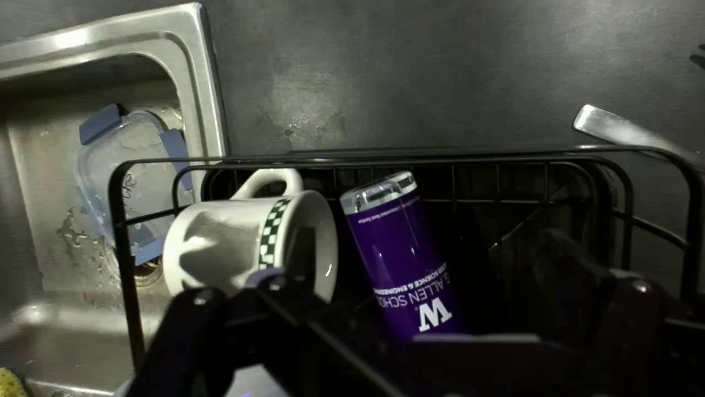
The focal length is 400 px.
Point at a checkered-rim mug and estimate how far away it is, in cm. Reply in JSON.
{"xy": [228, 240], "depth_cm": 23.7}
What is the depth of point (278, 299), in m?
0.107
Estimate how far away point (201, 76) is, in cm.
35.7
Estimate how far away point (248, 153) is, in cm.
36.2
